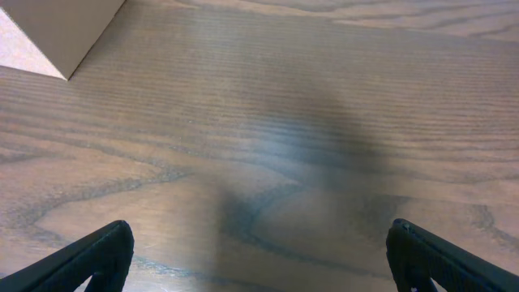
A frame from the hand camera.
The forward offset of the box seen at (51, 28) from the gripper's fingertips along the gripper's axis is 0.14m.
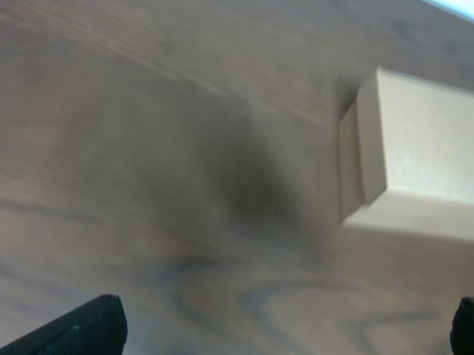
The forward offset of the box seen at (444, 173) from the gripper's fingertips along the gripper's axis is 0.23m.
